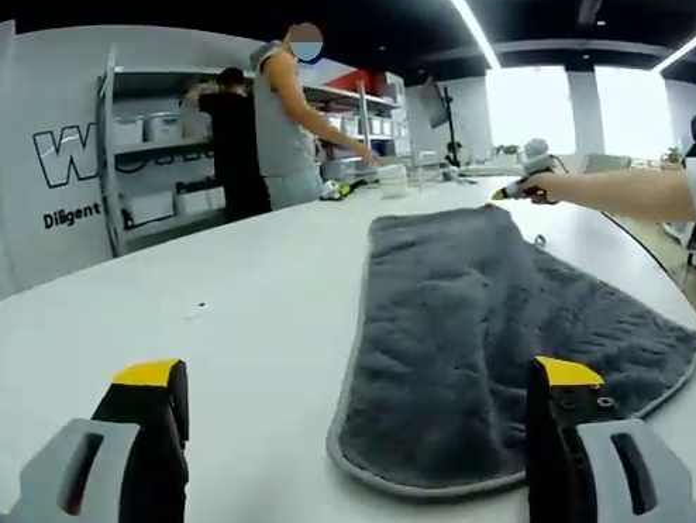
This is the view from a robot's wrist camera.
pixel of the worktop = (x=209, y=347)
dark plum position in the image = can't see any dark plum
